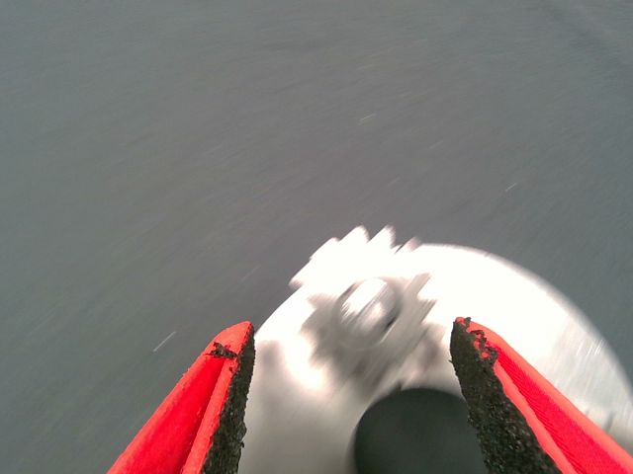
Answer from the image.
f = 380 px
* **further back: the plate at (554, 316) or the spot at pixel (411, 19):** The spot at pixel (411, 19)
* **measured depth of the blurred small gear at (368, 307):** 13.2 centimetres
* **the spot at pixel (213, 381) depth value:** 7.3 centimetres
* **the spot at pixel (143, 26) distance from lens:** 15.4 centimetres
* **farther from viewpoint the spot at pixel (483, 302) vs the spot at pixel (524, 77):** The spot at pixel (524, 77)
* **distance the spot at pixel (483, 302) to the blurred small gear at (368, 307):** 4.0 centimetres
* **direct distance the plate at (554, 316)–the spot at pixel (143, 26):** 19.3 centimetres
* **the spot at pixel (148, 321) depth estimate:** 13.7 centimetres
